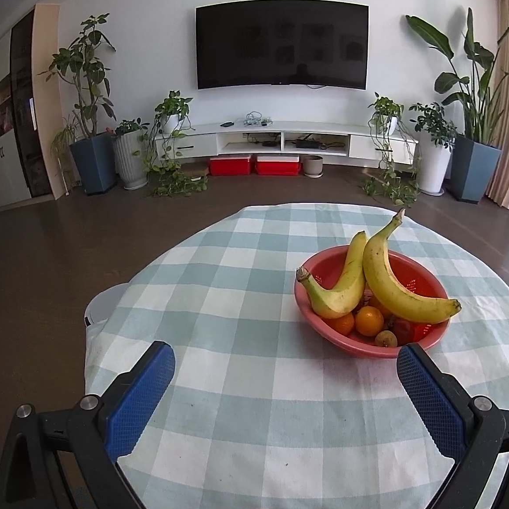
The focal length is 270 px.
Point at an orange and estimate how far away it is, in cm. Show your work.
Location: (370, 320)
Endpoints: (366, 336), (373, 307)
Size in the image = sqrt((373 - 366)**2 + (336 - 307)**2) = 30 px
Physical size ~ 3.6 cm
Depth = focal length * physical size / size in the image = 270 * 3.6 / 30 = 32.4 cm
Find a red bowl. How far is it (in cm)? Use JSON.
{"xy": [326, 265], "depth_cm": 36.9}
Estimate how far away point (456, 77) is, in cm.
122.9
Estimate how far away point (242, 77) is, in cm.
173.5
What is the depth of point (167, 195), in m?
1.862
